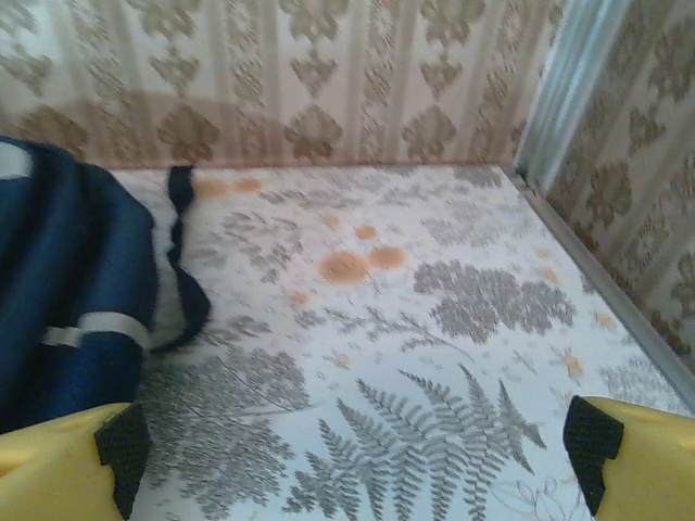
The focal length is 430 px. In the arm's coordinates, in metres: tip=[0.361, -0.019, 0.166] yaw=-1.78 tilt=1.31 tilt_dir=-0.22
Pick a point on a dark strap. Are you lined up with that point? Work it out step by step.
Dark strap: at (191, 295)
Going straight down, the gripper lands: below the picture
Gap right in the picture ≈ -0.116 m
Gap up in the picture ≈ 0.183 m
Picture right, in the arm's axes = (cos(yaw), sin(yaw)) = (cos(-1.78), sin(-1.78)) = (-0.208, -0.978)
Picture up, in the arm's axes = (-sin(yaw), cos(yaw)) = (0.978, -0.208)
Move = gap right × picture right + gap up × picture up = -0.116 × (-0.208, -0.978) + 0.183 × (0.978, -0.208) = (0.203, 0.075) m
New position = tip + move = (0.361, -0.019) + (0.203, 0.075) = (0.564, 0.056) m
Length of the move = √(0.203² + 0.075²) = 0.216 m
Lined up (within 0.02 m)? 0.216 ≥ 0.02, so no
